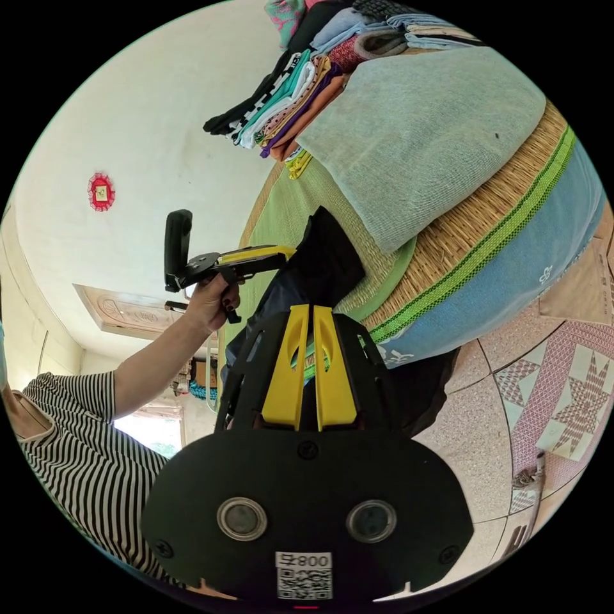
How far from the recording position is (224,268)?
0.754 ft

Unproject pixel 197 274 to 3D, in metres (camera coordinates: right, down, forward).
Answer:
(-0.157, -0.053, 0.219)

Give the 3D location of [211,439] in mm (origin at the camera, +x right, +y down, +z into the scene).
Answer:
(-32, 41, 44)

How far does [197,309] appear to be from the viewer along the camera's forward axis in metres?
0.253

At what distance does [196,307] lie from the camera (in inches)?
9.93

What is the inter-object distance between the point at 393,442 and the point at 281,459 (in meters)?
0.035

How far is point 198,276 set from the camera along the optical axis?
8.72 inches

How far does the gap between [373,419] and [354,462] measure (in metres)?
0.020

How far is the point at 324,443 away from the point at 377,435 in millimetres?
17

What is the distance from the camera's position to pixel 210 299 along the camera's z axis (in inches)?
9.72

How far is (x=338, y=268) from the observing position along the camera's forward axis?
0.738ft

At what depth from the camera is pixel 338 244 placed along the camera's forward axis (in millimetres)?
234

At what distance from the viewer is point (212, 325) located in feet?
0.877

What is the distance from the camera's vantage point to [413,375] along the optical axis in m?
0.277

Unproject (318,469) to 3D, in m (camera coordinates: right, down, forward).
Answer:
(0.002, 0.045, 0.040)
